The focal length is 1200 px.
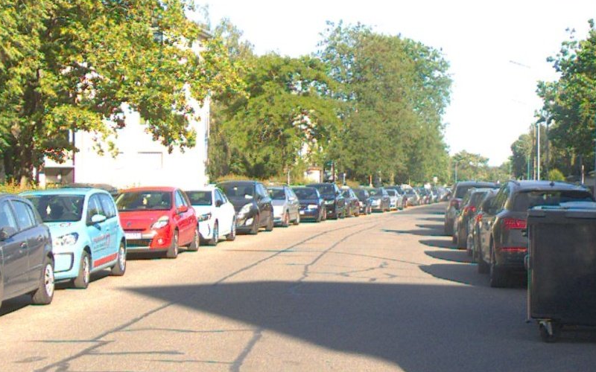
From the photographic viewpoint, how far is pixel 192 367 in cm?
1027

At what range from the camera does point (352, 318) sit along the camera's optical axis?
14064 millimetres

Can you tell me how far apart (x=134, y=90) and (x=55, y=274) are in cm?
2953

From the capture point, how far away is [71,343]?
12077mm

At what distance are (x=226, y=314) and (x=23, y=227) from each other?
287 centimetres

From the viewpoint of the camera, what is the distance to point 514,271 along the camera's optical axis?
1908 centimetres

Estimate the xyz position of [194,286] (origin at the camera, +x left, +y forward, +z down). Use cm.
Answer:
(161, 1868, 149)

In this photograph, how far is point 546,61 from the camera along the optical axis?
69.3m

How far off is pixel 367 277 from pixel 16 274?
294 inches

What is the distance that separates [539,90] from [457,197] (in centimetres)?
1039

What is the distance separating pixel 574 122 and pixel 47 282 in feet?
110

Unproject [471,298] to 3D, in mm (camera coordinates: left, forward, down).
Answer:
(-2457, 17047, 1526)

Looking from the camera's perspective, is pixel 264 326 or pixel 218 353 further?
pixel 264 326

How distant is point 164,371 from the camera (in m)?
10.0

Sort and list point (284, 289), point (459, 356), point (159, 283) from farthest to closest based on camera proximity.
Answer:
1. point (159, 283)
2. point (284, 289)
3. point (459, 356)

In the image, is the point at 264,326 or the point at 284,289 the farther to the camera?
the point at 284,289

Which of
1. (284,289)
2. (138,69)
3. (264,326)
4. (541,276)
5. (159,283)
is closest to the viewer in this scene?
(541,276)

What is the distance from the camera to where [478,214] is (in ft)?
82.2

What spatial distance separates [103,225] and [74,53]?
3350 centimetres

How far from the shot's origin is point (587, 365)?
34.9 ft

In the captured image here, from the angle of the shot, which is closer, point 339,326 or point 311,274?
point 339,326

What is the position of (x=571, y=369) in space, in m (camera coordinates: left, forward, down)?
(-2.36, 10.41, 1.51)

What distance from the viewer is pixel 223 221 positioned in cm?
3151
